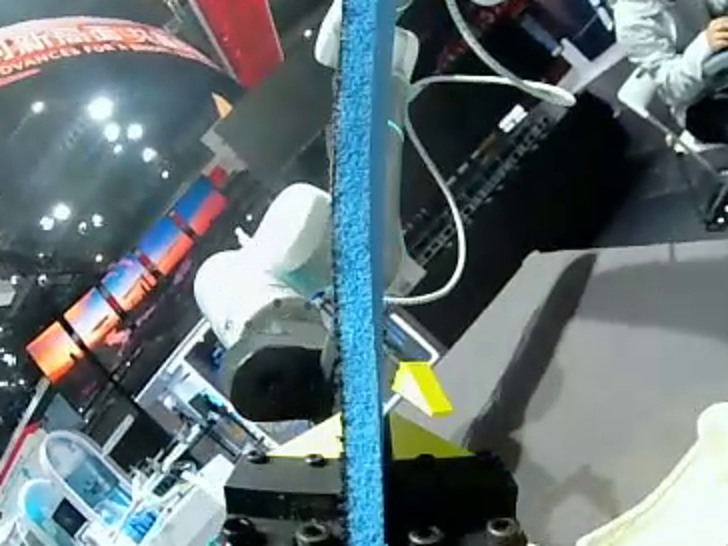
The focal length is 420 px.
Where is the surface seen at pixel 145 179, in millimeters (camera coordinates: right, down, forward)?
(-3197, -1333, 5469)

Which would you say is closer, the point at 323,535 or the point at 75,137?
the point at 323,535

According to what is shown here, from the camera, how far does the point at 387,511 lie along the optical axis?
0.238 feet

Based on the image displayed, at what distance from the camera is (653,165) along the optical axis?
2240 mm

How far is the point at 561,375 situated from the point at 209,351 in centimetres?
558.6

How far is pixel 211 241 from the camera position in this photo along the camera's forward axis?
18.357 feet

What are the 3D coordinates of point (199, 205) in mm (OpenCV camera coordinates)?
(-2322, -936, 5582)

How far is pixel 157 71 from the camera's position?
4.105 meters

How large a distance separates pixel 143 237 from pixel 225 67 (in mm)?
2642

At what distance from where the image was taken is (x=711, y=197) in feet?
4.710

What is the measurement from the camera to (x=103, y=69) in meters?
3.508

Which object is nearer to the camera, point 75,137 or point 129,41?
point 129,41

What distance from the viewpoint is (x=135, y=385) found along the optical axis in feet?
17.242

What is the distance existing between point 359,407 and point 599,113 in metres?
2.996

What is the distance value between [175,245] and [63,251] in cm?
179.4

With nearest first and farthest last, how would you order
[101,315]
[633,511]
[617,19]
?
[633,511], [617,19], [101,315]

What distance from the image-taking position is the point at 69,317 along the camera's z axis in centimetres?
520.1

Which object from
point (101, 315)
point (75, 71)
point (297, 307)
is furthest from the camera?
point (101, 315)

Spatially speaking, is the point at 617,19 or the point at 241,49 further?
the point at 241,49

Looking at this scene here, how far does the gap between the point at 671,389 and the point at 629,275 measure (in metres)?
0.254

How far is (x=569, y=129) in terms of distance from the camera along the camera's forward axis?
2.360 metres

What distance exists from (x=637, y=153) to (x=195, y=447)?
5.798m

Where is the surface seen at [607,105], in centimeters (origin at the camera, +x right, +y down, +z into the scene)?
(165.4, -115.1, 239.3)
